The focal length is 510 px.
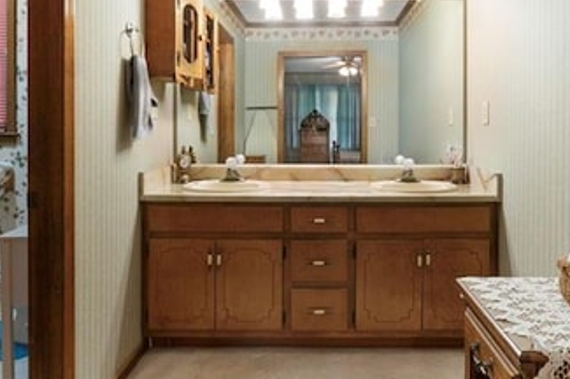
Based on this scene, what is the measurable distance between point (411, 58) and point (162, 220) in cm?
179

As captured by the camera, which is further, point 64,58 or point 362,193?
point 362,193

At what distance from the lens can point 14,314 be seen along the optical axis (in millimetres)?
2518

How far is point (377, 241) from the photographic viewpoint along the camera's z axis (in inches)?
106

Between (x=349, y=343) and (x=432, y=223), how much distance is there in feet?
2.62

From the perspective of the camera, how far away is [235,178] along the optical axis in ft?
10.4

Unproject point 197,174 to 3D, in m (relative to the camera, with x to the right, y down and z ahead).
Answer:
(-0.54, -0.11, 3.25)

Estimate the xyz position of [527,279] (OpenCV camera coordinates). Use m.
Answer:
(0.85, 0.31, 1.73)

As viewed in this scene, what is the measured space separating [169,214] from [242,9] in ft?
4.55

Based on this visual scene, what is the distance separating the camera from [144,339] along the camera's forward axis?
288 centimetres

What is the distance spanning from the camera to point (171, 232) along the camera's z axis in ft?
9.12

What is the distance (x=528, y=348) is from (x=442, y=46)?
2267mm

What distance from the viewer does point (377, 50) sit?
313 centimetres

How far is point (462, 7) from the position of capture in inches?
118

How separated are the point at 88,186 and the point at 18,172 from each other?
153cm

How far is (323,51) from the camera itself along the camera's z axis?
3158 millimetres

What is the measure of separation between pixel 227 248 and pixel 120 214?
579 millimetres

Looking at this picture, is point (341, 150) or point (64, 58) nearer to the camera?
point (64, 58)

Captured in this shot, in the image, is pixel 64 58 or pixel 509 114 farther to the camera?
pixel 509 114

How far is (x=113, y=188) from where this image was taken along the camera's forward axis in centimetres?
237

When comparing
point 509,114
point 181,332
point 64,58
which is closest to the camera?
point 64,58

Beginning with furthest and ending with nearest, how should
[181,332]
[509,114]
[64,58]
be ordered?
[181,332]
[509,114]
[64,58]

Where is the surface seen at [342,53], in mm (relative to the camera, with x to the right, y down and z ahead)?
(375, -874, 3153)
